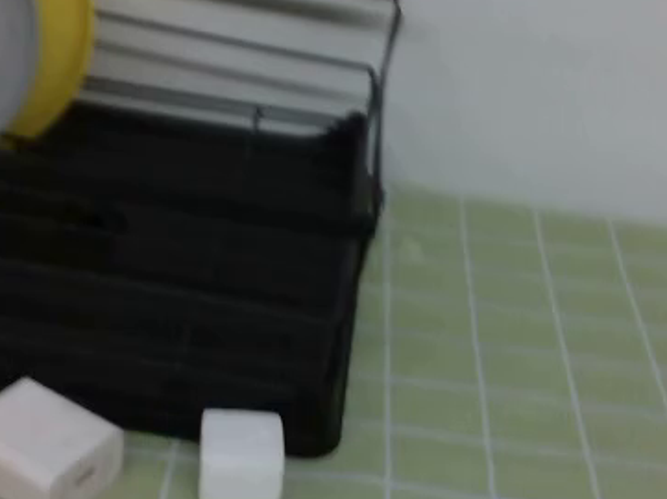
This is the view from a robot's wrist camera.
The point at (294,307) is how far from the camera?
Approximately 60 cm.

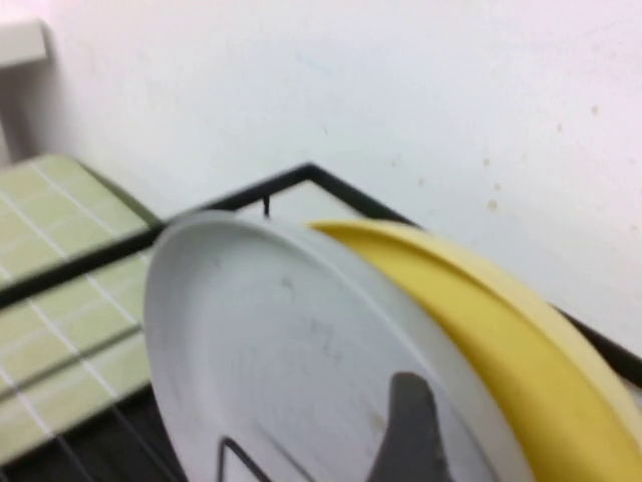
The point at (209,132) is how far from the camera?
Approximately 42 cm.

